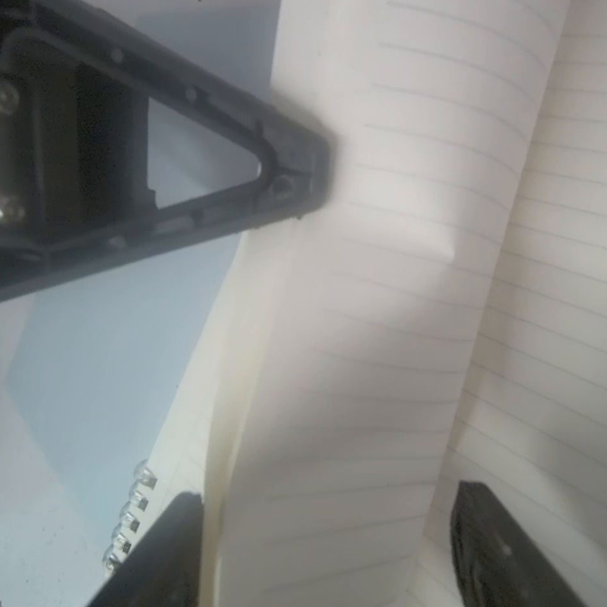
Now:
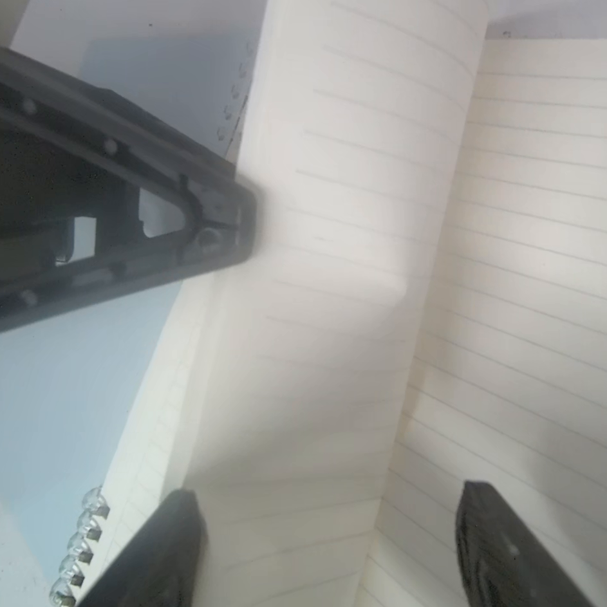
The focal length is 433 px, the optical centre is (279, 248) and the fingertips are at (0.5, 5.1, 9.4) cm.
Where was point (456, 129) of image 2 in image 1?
[535, 86]
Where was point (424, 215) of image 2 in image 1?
[496, 173]
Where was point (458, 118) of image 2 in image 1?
[538, 75]
